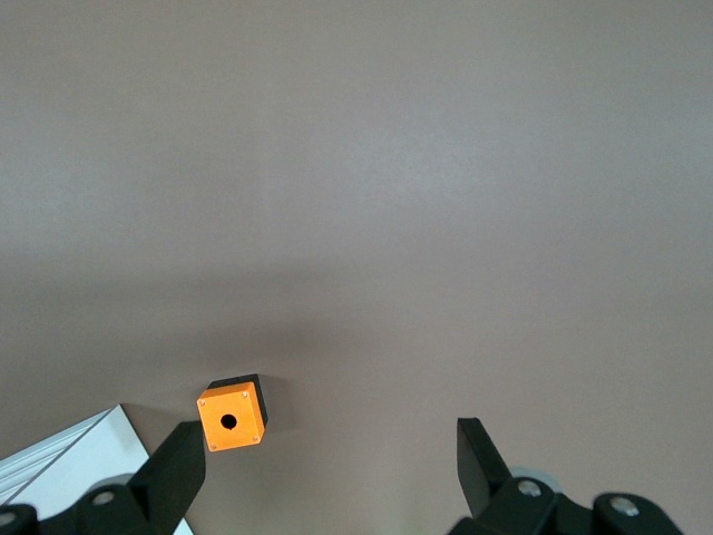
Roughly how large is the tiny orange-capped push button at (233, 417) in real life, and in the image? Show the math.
Actual size ≈ 9.8 cm
Opposite edges: (226, 378), (239, 446)
Size in pixels = sqrt((239 - 226)^2 + (446 - 378)^2) = 69 px
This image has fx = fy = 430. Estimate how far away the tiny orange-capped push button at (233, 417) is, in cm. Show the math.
Depth = focal length * actual size / size in pixels = 430 * 9.8 / 69 = 61.1 cm
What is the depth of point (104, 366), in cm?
63.4
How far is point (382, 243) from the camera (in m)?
0.61
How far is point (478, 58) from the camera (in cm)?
57.9
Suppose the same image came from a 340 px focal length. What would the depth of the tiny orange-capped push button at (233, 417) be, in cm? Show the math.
Depth = focal length * actual size / size in pixels = 340 * 9.8 / 69 = 48.3 cm
